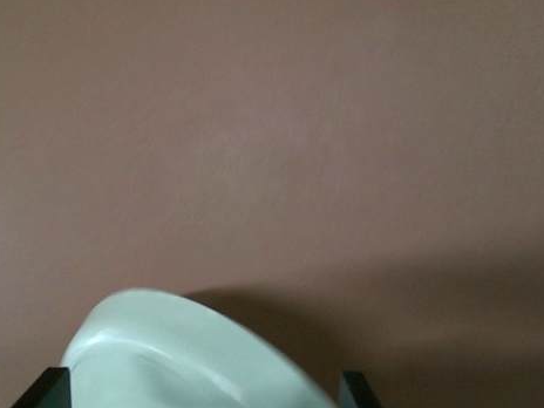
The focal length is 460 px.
Pixel (117, 49) or pixel (459, 201), which one's closer?
pixel (459, 201)
Is pixel (96, 6) set back farther from the camera than pixel (442, 311)? Reply YES or NO.
YES
Find the depth of pixel (255, 290).
238 mm
Report the point-to-point distance between pixel (459, 201) and pixel (96, 6).
224 mm
Depth-wise, which is further back, pixel (111, 395) or pixel (373, 398)?
pixel (111, 395)
How far is pixel (373, 398) away from pixel (111, 395)?
132 mm
